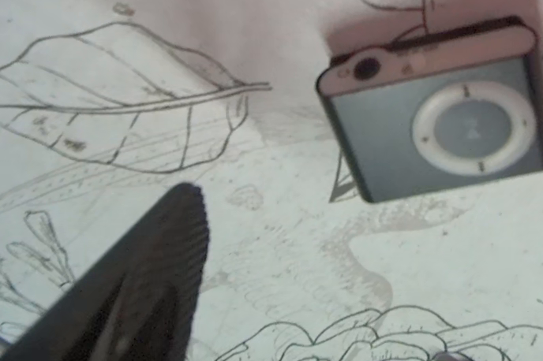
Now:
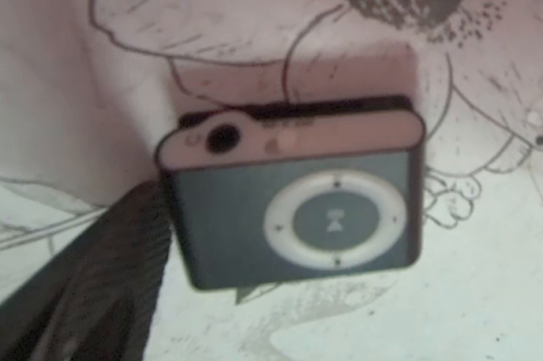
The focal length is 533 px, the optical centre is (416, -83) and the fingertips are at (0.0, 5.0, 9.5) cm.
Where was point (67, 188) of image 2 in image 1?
[219, 61]
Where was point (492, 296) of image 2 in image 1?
out of view
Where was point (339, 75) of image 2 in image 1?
out of view
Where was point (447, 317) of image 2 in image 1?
[510, 251]
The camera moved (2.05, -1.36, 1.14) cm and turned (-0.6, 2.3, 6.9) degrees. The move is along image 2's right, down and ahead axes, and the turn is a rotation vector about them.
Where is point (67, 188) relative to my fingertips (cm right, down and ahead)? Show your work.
In image 1: (219, 61)
Lens distortion: small
Corrected for the turn = (219, 61) rotated by (0.6, -2.3, -6.9) degrees = (214, 81)
Shift in x = 214 - 67 = 147 px
Pixels from centre = 214 - 416 = -202 px
Depth = (focal length * move right - pixels from centre * move ahead) / shift = (533 * 2.05 - (-202) * 1.14) / 147 = (1092.65 - (-230.28)) / 147 = 1322.93 / 147 = 9.0 cm
Right of the camera: about -5.9 cm
Down from the camera: about 4.3 cm
From the fingertips = (right, down, depth) - fingertips = (-5.9, 4.3, 9.0) - (0.0, 5.0, 9.5) = (-5.9, -0.7, -0.5) cm
Between the fingers? no
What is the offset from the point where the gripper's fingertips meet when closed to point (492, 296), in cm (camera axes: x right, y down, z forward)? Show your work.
In image 1: out of view, so can't triangulate
Depth: about 12.3 cm
Right of the camera: about 1.8 cm
Down from the camera: about 8.2 cm
From the fingertips = (right, down, depth) - fingertips = (1.8, 8.2, 12.3) - (0.0, 5.0, 9.5) = (1.8, 3.2, 2.8) cm
Between the fingers? no
